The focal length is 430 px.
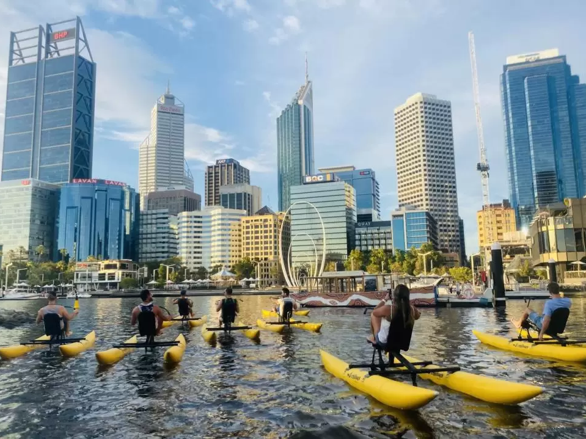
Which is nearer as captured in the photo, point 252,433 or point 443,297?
point 252,433

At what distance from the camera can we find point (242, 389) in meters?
10.9

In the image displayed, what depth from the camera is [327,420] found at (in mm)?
8241

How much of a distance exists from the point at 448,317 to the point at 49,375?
88.3ft

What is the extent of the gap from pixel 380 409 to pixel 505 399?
8.07ft

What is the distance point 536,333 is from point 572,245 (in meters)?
71.8

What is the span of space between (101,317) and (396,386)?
38.4 metres

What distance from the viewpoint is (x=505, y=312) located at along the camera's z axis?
120 ft

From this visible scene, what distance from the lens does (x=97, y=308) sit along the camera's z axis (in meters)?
60.8

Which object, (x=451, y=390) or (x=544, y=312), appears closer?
(x=451, y=390)

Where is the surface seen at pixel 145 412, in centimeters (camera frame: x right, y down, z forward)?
(-314, 412, 911)

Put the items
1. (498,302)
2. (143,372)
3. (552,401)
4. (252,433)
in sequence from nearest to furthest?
(252,433) < (552,401) < (143,372) < (498,302)

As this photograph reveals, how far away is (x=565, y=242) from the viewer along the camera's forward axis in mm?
76786

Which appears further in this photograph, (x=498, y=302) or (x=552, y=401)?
(x=498, y=302)

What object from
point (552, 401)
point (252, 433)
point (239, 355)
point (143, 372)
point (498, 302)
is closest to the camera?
point (252, 433)

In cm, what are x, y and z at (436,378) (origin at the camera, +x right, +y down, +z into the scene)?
(345, 383, 1030)

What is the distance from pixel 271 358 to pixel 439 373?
6.56 meters

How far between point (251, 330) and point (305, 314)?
42.7 feet

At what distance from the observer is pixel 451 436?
719 centimetres

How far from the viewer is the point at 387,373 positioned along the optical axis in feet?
32.2

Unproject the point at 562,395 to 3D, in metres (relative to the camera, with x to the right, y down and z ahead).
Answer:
(6.00, 3.92, 9.53)

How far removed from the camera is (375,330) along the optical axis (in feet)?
33.9

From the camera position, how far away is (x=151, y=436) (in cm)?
767
